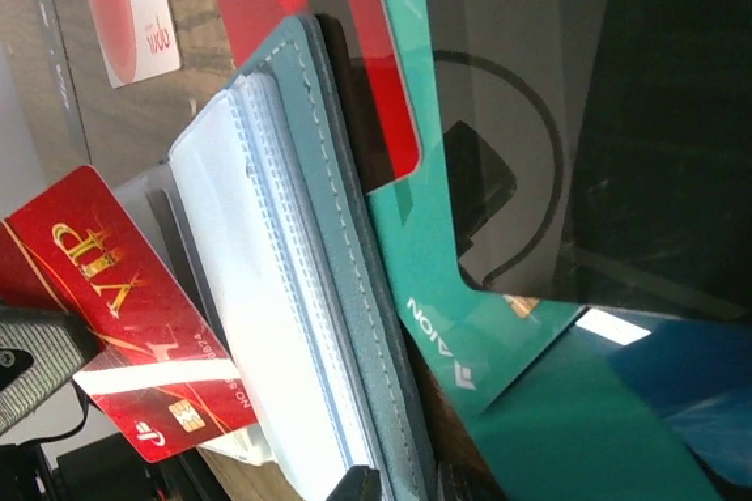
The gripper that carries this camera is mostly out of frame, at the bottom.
Q1. Relative to my gripper, is the teal card located at [509, 325] on the left or the right? Reply in plain English.
A1. In this image, the teal card located at [509, 325] sits on the gripper's right.

Q2. What advance is still needed to bring the fingertips level with the red VIP card located at [117, 311]? Reply in plain English.
A2. Projected onto the approach axis, the distance from the fingertips to the red VIP card located at [117, 311] comes to 6.2 centimetres.

Q3. How far should you strafe to line up with the red VIP card located at [117, 311]? Reply in plain English.
A3. To be in line with the red VIP card located at [117, 311], the fingertips should slide 8.6 centimetres to the left.

Q4. How far away does the teal card located at [509, 325] sit from the point where this was shot? Reply in plain English.
A4. The depth of the teal card located at [509, 325] is 7.0 centimetres.

